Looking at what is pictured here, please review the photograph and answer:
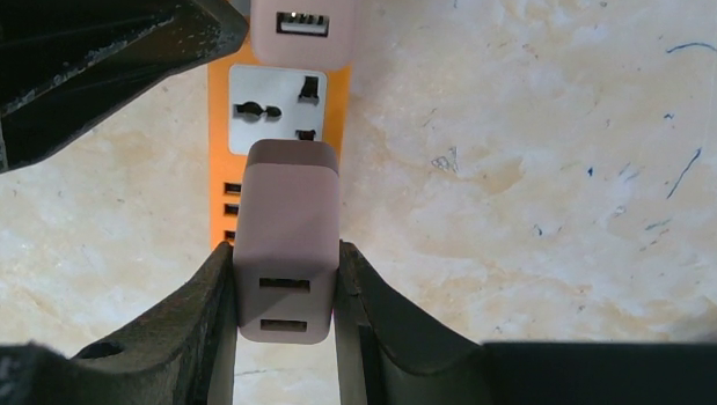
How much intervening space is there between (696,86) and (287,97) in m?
0.16

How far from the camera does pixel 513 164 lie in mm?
221

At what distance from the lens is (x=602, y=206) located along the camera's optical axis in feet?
0.77

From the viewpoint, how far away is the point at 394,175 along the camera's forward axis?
0.22m

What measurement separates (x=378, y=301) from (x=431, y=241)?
0.479 feet

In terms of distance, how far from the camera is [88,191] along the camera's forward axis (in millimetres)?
219

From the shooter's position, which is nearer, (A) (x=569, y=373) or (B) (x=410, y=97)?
(A) (x=569, y=373)

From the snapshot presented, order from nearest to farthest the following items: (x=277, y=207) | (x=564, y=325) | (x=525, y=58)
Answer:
(x=277, y=207), (x=525, y=58), (x=564, y=325)

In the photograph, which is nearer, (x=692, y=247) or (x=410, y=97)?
(x=410, y=97)

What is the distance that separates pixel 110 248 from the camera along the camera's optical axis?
23.6 cm

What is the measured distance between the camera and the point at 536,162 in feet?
0.72

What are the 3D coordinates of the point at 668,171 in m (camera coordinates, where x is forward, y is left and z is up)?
(0.225, -0.131, 0.013)

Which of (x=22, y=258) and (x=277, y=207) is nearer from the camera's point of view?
(x=277, y=207)

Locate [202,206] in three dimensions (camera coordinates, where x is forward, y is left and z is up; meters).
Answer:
(0.226, 0.072, -0.002)

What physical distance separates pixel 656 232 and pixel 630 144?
0.161ft

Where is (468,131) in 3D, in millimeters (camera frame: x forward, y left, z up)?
(212, -45, 30)

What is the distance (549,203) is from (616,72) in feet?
0.20

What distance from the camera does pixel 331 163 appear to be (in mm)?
138

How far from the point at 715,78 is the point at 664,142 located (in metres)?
0.03

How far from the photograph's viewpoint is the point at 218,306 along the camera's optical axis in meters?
0.09

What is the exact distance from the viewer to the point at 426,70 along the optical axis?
0.20m

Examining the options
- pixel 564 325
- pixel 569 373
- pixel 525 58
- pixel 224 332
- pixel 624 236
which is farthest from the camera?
pixel 564 325

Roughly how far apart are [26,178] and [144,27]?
146 millimetres
